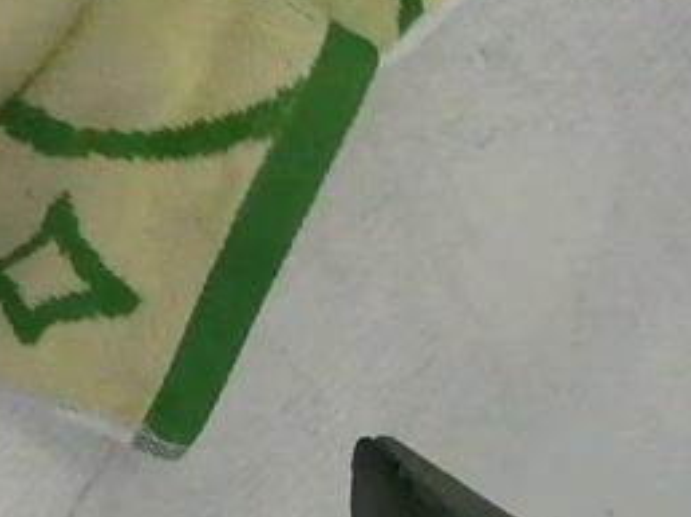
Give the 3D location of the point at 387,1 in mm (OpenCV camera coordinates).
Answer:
(9, -64, 274)

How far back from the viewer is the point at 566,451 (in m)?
0.334

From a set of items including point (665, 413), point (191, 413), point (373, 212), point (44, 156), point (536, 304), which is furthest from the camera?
point (665, 413)

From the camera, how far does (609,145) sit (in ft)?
1.050

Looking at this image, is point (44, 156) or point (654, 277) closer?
point (44, 156)

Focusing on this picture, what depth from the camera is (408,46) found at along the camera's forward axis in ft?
0.930

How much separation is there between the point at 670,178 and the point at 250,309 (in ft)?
0.465

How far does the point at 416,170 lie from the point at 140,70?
0.287 ft

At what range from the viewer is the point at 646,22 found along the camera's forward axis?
0.318m

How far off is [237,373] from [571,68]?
0.409 feet

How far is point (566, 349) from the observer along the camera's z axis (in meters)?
0.327

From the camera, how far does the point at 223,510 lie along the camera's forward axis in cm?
28.8

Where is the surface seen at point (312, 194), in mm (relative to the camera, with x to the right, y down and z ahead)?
(-9, -15, 257)

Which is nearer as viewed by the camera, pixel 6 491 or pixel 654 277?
pixel 6 491

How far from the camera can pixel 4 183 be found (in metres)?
0.231

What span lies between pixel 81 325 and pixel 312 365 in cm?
7.3

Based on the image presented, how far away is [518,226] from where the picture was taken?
312mm

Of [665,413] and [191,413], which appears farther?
[665,413]

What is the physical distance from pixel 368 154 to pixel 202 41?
6.2cm

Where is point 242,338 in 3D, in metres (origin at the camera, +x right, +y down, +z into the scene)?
(-0.025, 0.020, 0.257)

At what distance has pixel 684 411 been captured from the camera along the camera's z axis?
1.147ft

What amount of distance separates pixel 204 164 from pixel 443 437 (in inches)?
4.64

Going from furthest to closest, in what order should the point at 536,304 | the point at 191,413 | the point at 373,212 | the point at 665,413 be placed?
1. the point at 665,413
2. the point at 536,304
3. the point at 373,212
4. the point at 191,413
